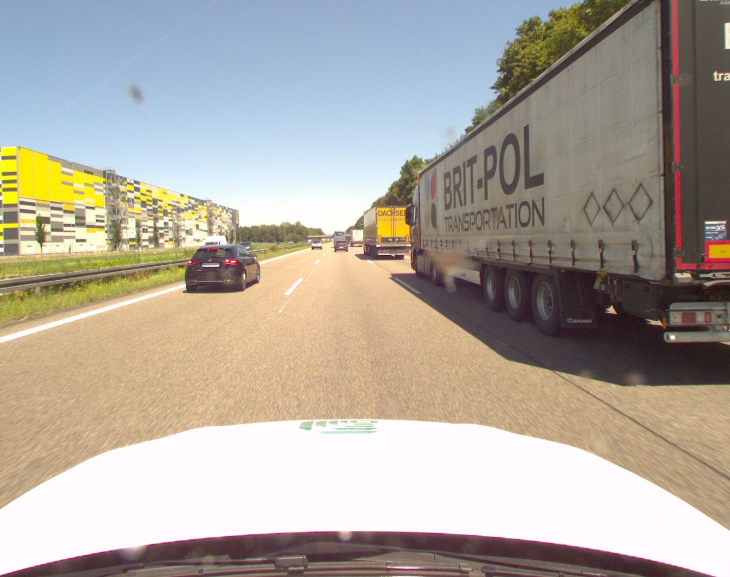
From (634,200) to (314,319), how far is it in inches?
231

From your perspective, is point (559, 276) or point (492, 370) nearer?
point (492, 370)

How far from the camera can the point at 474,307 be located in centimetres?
1086

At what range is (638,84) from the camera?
5036 mm

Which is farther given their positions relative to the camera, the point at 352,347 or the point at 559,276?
the point at 559,276

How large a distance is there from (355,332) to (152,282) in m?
11.5

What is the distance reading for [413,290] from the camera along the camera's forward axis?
14.6 m

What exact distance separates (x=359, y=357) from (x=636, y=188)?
3.68 meters

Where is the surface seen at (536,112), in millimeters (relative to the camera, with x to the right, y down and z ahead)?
(2650, -2704, 7509)

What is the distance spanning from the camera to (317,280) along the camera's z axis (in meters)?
18.6

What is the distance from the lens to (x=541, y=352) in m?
6.66

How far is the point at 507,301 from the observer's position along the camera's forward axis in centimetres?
958

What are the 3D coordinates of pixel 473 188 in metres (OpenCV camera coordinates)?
(2.43, -2.27, 11.06)

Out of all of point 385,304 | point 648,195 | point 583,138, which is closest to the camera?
point 648,195

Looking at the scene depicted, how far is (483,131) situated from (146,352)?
7.72m

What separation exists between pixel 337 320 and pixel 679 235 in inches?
231

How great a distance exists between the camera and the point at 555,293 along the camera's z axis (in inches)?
299

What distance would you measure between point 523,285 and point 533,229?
148 cm

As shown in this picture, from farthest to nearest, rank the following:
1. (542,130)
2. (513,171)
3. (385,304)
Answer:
1. (385,304)
2. (513,171)
3. (542,130)

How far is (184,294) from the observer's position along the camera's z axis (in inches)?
553

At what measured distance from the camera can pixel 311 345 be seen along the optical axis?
7166mm

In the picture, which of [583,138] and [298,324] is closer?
[583,138]

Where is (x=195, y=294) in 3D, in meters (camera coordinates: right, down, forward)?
(-4.99, 0.15, 14.02)
